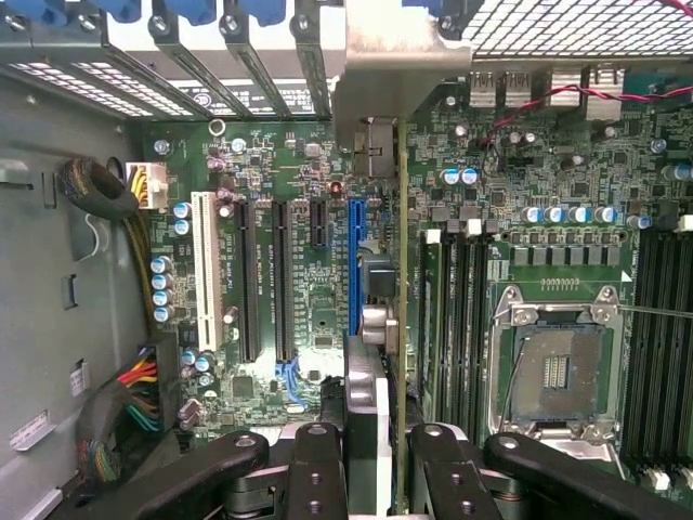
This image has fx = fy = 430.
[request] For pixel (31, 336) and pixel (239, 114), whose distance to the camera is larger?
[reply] Comparing pixel (239, 114) and pixel (31, 336), the more distant object is pixel (239, 114).
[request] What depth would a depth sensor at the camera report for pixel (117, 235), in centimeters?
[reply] The distance from the camera to pixel (117, 235) is 21.8 cm.
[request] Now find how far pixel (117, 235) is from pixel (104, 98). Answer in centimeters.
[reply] The direct distance between pixel (104, 98) and pixel (117, 235) works out to 7.0 cm.
